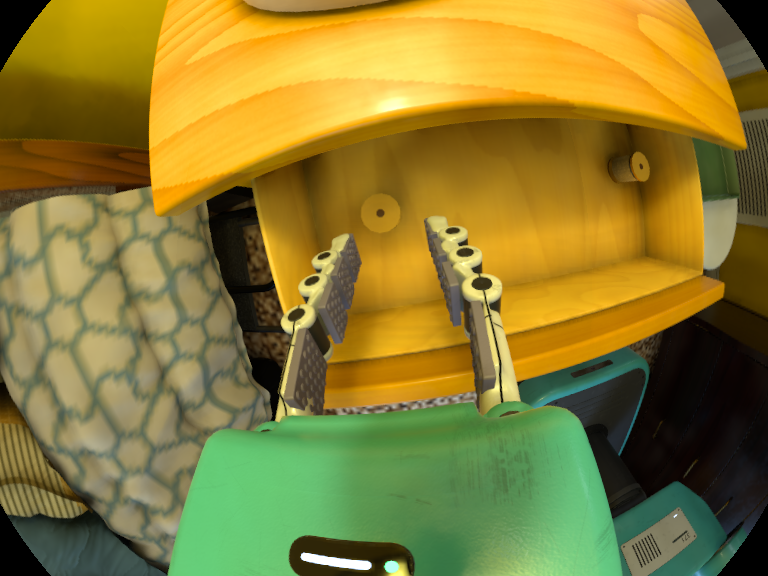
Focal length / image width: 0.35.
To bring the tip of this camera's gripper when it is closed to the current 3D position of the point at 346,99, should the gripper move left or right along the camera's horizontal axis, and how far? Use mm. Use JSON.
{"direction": "left", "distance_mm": 19}

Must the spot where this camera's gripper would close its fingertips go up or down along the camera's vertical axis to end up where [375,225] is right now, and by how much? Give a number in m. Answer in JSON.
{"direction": "up", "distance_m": 0.032}

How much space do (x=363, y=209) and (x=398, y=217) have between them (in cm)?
2.9

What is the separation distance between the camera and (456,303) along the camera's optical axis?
101mm

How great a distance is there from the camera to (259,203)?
0.159 meters

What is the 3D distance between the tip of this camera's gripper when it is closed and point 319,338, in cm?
6.6

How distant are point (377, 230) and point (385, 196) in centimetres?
2.8

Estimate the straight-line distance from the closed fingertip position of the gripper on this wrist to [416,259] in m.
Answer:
0.111

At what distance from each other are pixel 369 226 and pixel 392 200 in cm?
2.8

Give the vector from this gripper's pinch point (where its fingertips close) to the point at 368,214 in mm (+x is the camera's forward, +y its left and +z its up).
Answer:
(58, 17, 41)

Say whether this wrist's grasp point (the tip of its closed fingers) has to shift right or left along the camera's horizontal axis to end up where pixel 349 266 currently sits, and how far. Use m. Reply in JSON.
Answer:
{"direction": "left", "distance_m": 0.024}

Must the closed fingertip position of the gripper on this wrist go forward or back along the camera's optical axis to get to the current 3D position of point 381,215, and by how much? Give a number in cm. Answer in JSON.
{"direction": "forward", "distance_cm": 5.7}

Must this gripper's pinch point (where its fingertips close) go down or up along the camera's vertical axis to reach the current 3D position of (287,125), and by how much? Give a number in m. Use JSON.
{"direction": "up", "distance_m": 0.049}

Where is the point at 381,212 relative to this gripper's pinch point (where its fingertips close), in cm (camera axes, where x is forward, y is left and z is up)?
(5.7, 0.6, 4.2)

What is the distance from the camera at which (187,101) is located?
0.293 ft

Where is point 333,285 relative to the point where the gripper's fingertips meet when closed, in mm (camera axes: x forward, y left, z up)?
(-32, 27, -17)

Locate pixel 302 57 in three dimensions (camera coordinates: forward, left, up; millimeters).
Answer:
(82, 36, 101)

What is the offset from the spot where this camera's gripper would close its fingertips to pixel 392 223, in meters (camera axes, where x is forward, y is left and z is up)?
(0.058, -0.003, 0.033)

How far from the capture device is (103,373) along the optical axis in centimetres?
20.9

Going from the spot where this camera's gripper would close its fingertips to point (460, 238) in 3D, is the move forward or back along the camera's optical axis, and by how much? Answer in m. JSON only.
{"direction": "back", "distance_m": 0.024}
